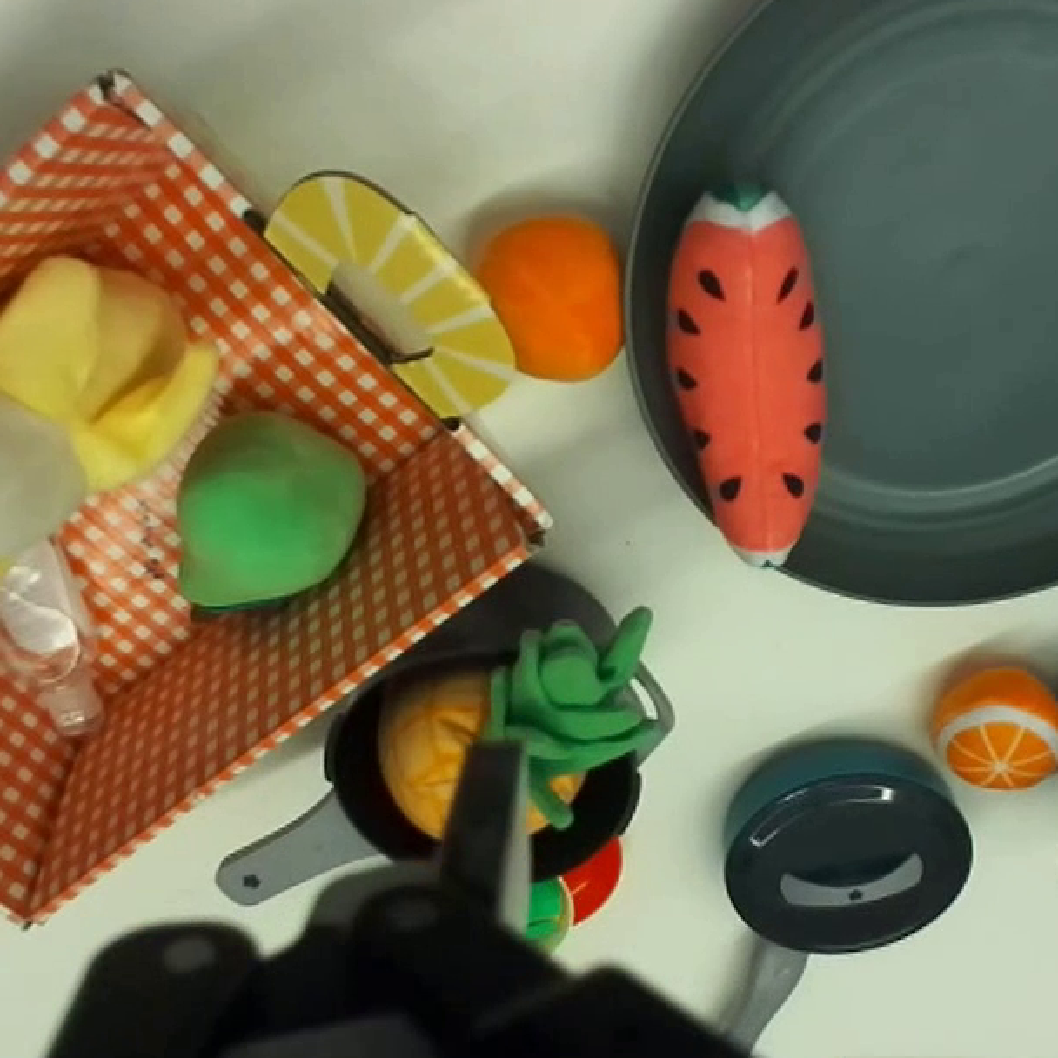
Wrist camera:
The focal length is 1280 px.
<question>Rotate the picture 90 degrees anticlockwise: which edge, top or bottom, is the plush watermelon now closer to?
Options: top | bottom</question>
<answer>top</answer>
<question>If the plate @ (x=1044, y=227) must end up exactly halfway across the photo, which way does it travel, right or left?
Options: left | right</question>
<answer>left</answer>
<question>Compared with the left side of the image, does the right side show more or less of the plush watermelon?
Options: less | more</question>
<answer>more</answer>
